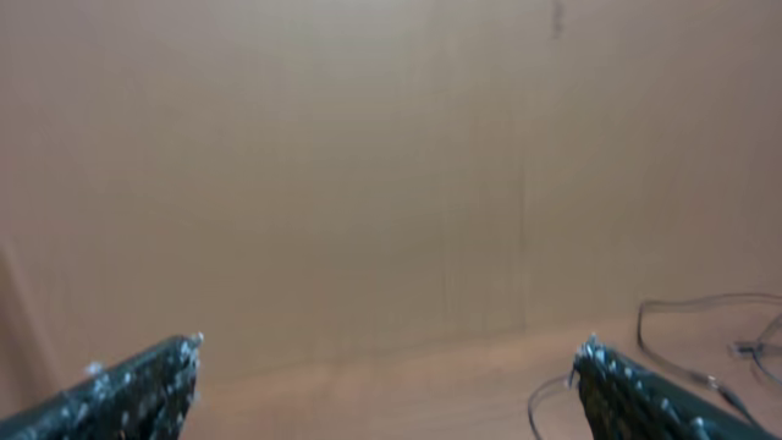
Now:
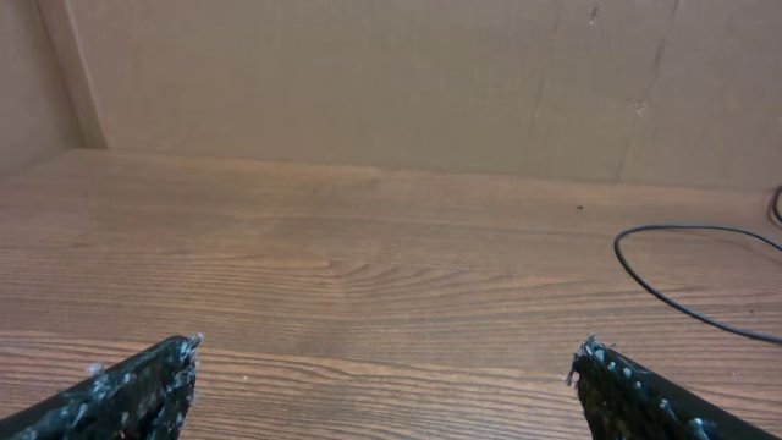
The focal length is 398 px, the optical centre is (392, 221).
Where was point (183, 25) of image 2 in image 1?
[139, 299]
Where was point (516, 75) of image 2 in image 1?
[424, 278]
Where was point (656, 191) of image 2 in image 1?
[557, 337]
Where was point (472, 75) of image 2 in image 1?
[390, 285]
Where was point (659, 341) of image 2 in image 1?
out of view
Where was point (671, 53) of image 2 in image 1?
[532, 239]
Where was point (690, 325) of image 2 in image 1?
out of view
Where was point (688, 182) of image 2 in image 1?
[580, 319]
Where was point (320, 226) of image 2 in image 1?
out of view
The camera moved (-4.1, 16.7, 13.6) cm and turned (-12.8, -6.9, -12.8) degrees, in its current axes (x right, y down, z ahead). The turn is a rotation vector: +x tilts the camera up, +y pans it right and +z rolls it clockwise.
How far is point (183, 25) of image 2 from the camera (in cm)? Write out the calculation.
Match in image 1: (139, 299)
Lens distortion: small
Without the rotation = (139, 299) rotated by (12.8, 6.9, 12.8) degrees = (202, 159)
Parallax in y = 159 − 25 = 134 px
Pixels from centre = 159 − 221 = -62 px
Depth = (focal length × move down − pixels from centre × move ahead) ÷ parallax = (398 × 16.7 − (-62) × 13.6) ÷ 134 = (6646.6 − (-843.2)) ÷ 134 = 7489.8 ÷ 134 = 55.9 cm
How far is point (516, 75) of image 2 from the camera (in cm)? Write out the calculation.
Match in image 1: (424, 278)
Lens distortion: small
Without the rotation = (424, 278) rotated by (12.8, 6.9, 12.8) degrees = (469, 201)
Parallax in y = 201 − 75 = 126 px
Pixels from centre = 201 − 221 = -20 px
Depth = (focal length × move down − pixels from centre × move ahead) ÷ parallax = (398 × 16.7 − (-20) × 13.6) ÷ 126 = (6646.6 − (-272)) ÷ 126 = 6918.6 ÷ 126 = 54.9 cm
